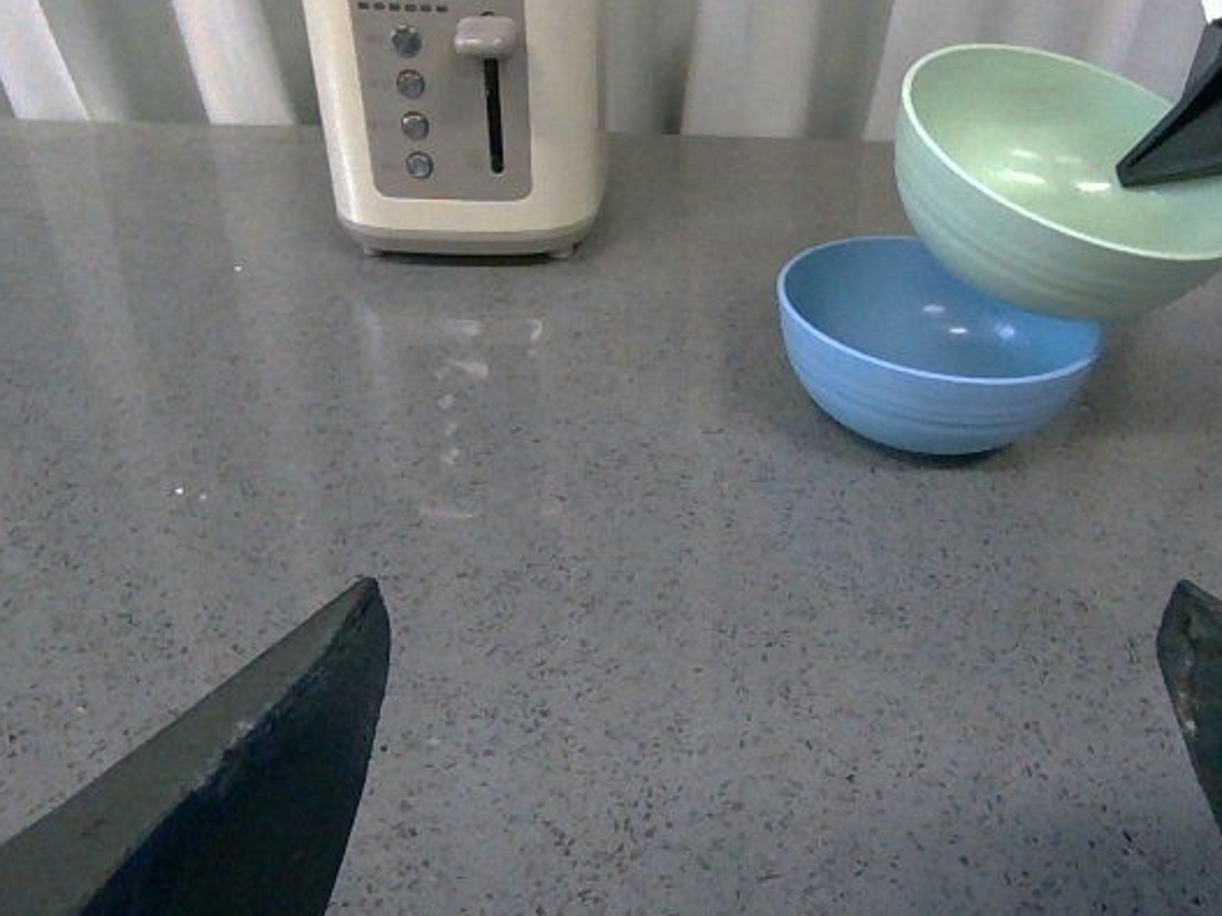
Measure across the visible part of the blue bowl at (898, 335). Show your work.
Real span ≈ 12.4 cm
Edges: (778, 284), (1054, 415)
Apparent span = √((1054 - 778)² + (415 - 284)²) = 306 px
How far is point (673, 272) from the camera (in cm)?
53.0
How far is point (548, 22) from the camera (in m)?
0.45
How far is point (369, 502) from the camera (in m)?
0.35
